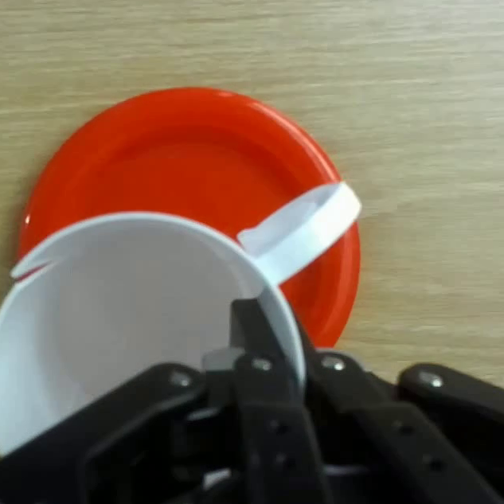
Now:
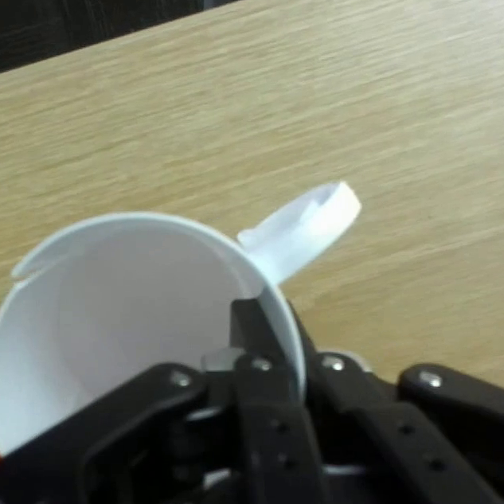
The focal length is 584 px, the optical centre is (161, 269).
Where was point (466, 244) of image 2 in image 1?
out of view
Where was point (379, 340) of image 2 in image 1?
[444, 255]
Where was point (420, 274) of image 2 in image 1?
[494, 207]
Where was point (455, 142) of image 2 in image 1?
out of view
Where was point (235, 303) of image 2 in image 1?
on the gripper
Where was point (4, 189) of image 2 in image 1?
[145, 32]
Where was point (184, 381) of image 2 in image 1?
on the gripper
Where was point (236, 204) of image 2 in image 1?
[353, 103]
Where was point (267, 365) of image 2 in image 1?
on the gripper
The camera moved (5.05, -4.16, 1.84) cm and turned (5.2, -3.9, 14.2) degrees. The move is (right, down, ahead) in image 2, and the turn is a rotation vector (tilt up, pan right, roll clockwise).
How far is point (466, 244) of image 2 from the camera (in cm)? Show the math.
Same point in image 1: out of view, so can't triangulate
Estimated depth ~ 21.9 cm
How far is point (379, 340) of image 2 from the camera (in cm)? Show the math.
Same point in image 1: (444, 255)
Lens distortion: small
Corrected for the turn = (444, 255) rotated by (-5.2, 3.9, -14.2) degrees = (487, 232)
Disparity in x = 487 - 379 = 108 px
Pixels from centre = 487 - 161 = 326 px
Depth = (focal length * move right - pixels from centre * move ahead) / disparity = (584 * 5.05 - 326 * 1.84) / 108 = (2949.2 - 599.84) / 108 = 2349.36 / 108 = 21.8 cm
